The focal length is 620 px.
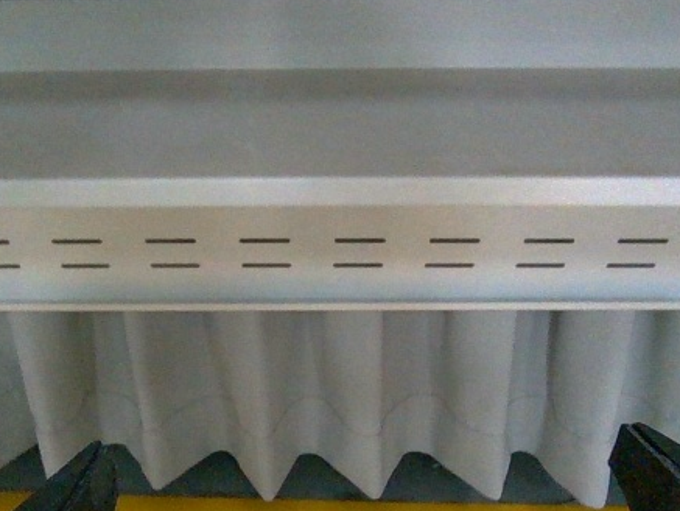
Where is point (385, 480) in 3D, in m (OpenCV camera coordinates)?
(0.057, 0.287, 0.777)

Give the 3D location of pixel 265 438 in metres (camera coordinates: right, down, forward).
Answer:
(-0.093, 0.227, 0.751)

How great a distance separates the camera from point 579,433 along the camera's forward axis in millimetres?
751

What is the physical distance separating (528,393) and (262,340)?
0.345 m

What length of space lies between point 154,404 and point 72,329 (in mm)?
135

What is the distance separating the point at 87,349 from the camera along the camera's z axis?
74.5cm

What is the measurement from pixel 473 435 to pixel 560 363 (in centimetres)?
13.6

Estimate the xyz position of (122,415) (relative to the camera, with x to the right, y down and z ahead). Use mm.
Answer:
(-284, 208, 774)

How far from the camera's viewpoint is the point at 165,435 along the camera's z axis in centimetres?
76.6

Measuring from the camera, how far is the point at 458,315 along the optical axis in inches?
27.95

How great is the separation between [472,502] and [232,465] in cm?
31.7

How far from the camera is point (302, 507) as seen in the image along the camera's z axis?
30.31 inches

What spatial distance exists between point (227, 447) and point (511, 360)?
0.379m

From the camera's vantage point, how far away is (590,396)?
2.437ft

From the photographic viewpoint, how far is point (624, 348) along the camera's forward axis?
70.2 centimetres

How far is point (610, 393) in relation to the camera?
729mm

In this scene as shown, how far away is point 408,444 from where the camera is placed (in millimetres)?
818

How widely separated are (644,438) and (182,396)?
2.382 feet
